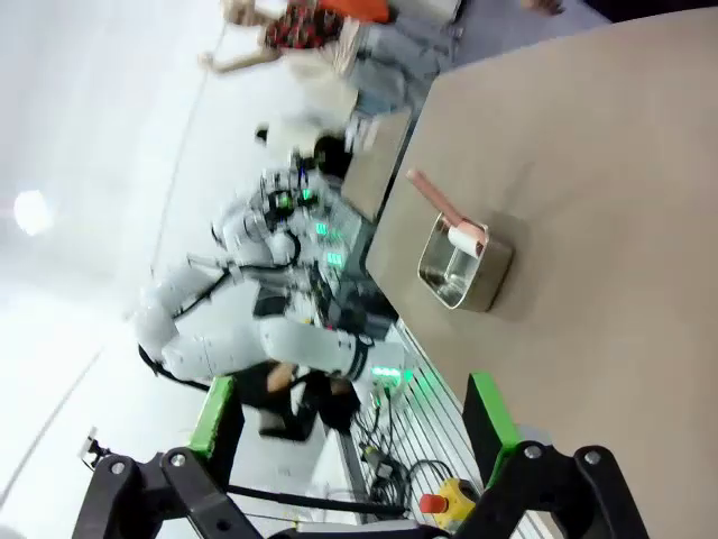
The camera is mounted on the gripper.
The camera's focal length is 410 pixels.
Input: How far back from the lens is the table at (x=606, y=225) in cm?
Output: 39.1
Input: Out of the point at (x=487, y=171) and the point at (x=534, y=416), which one is the farther away?
Output: point at (x=487, y=171)
Input: How far is the point at (x=580, y=375) from me, looking through this camera in cm?
Output: 37.1
Input: The point at (x=181, y=484) — depth in cm?
Output: 7.9
Input: How long would a straight line from the point at (x=239, y=268) to the point at (x=181, y=484) be in cm?
Output: 109.8
Input: Which is closer to where the photo was taken from, the point at (x=478, y=107) or the point at (x=63, y=177)?
Output: point at (x=478, y=107)
Input: What distance is the point at (x=239, y=268) from the camera at in cm?
Output: 113.2
